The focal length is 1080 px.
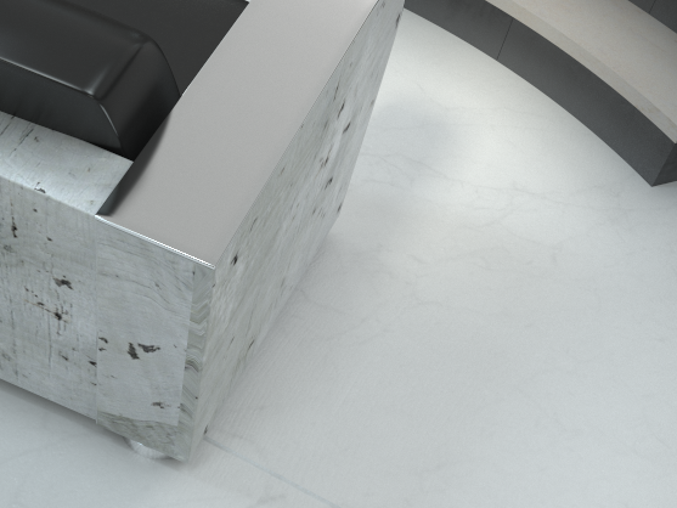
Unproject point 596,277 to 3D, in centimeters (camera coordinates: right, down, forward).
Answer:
(54, 5, 221)

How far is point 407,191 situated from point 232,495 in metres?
0.84

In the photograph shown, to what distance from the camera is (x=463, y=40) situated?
9.11 ft

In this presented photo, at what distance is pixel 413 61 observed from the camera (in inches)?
104

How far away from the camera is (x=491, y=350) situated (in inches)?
78.5

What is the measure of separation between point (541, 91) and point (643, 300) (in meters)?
0.72

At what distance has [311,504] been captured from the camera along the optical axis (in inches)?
65.9

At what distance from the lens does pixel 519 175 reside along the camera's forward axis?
2406 millimetres

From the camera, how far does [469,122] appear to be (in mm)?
2513

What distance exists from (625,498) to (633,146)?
995 millimetres

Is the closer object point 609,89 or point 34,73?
point 34,73

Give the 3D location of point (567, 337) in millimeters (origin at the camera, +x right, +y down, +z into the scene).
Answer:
(441, 161, 2064)

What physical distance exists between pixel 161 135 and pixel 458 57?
1.53m

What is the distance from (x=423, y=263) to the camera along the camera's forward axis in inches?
83.6

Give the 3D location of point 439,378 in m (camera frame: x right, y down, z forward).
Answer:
(0.18, 0.22, 1.92)

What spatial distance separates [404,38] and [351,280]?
0.91 metres

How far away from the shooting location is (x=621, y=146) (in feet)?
8.36

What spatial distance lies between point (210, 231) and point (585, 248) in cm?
122

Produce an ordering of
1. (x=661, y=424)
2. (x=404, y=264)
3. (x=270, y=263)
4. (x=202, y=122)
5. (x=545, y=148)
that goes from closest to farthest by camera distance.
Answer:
(x=202, y=122) → (x=270, y=263) → (x=661, y=424) → (x=404, y=264) → (x=545, y=148)

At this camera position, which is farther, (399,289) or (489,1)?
(489,1)

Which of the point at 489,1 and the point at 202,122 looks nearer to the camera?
the point at 202,122

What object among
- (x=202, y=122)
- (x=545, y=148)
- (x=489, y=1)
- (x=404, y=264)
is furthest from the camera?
(x=489, y=1)

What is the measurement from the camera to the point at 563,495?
5.88ft
